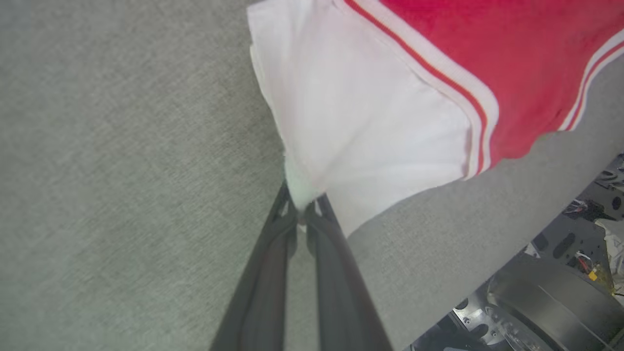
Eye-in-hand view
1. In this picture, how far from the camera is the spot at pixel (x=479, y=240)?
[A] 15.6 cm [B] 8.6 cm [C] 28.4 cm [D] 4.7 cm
[A]
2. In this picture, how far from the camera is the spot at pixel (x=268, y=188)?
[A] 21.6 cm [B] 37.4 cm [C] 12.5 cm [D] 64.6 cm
[C]
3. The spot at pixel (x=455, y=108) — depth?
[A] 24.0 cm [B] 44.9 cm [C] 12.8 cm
[C]
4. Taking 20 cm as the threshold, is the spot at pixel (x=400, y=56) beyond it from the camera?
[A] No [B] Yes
[A]
